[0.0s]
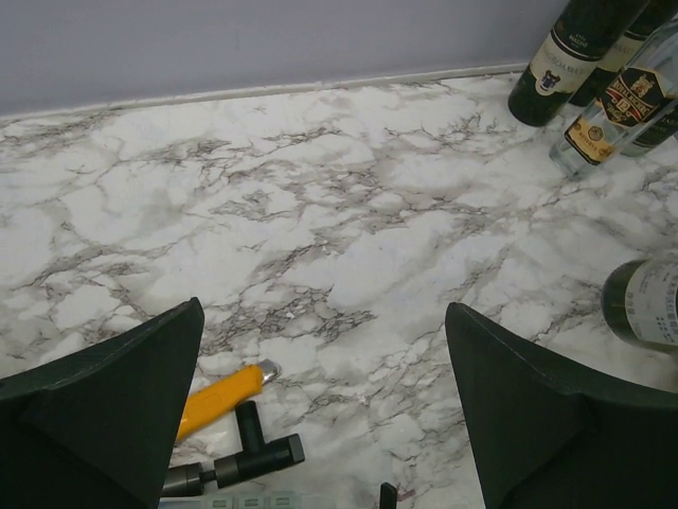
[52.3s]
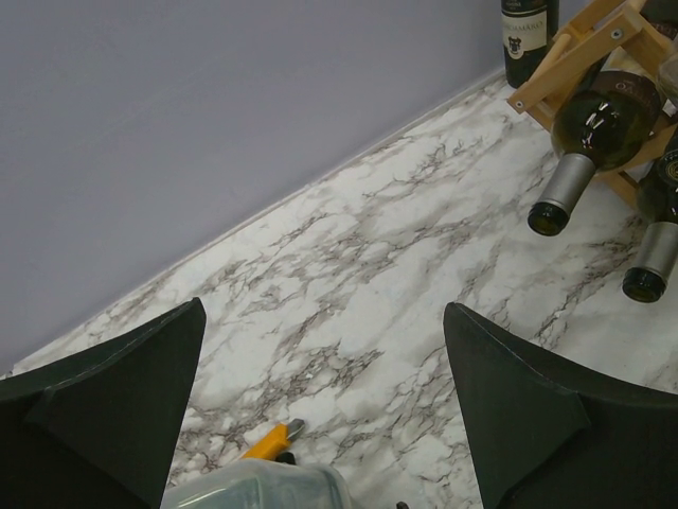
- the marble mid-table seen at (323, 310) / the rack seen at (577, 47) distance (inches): 15.0
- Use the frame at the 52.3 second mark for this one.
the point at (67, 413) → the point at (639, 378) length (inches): 17.5
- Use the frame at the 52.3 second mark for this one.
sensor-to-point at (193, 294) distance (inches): 25.2
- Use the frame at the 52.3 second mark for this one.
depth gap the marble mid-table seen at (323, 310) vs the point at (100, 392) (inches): 17.9
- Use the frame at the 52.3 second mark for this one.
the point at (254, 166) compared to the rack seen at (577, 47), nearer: rack seen at (577, 47)
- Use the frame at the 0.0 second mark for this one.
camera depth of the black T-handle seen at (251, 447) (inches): 14.1
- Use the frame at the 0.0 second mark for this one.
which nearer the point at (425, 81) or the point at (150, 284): point at (150, 284)
